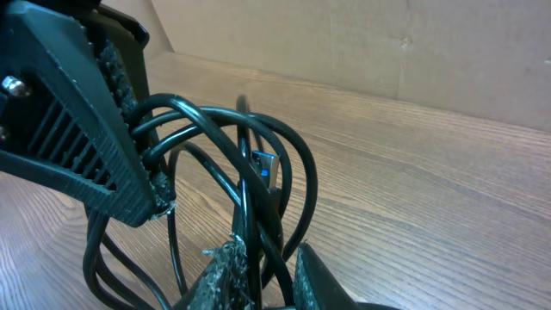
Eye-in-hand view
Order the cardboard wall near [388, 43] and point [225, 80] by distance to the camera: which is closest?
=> the cardboard wall near [388, 43]
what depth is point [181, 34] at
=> 928 millimetres
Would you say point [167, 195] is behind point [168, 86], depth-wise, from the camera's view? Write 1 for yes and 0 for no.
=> 0
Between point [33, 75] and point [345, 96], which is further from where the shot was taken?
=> point [345, 96]
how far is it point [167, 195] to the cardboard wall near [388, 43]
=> 516 millimetres
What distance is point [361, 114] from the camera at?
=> 555 millimetres
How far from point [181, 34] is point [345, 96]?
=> 627 millimetres
